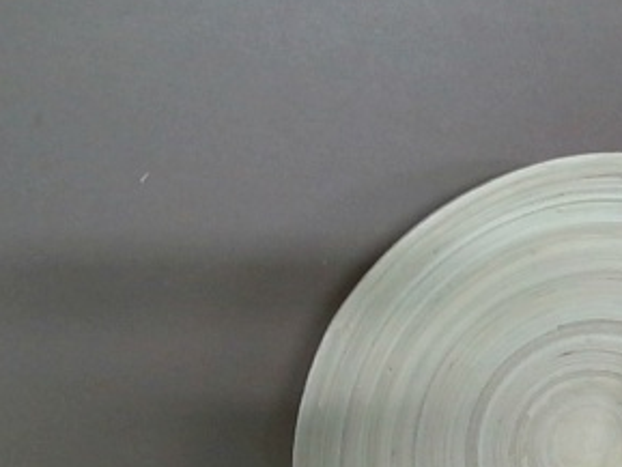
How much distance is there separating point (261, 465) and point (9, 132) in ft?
0.641

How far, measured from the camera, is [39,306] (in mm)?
409

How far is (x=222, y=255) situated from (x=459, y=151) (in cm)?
12.3

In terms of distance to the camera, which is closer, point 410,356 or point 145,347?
point 410,356

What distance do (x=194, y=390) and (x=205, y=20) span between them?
6.86 inches

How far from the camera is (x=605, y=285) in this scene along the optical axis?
389mm

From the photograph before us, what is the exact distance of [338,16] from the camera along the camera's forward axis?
39.0cm

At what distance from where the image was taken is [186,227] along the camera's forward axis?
0.404 m

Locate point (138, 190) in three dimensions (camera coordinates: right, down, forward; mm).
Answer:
(-77, -20, 402)

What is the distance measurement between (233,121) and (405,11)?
3.73 inches

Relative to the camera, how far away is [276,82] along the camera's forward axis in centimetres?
39.5

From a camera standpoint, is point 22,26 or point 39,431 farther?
point 39,431

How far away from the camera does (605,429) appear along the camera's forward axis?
40.7cm

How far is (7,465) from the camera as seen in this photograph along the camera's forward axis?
42.0cm

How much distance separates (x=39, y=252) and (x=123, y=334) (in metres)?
0.053

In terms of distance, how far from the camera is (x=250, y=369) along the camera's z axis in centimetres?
41.5

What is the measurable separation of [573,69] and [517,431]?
0.596 ft

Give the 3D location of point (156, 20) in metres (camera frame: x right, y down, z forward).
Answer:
(-0.067, -0.095, 0.391)

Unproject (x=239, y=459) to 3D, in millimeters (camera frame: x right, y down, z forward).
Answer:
(-34, 112, 422)

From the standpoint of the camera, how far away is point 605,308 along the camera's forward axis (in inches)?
15.49
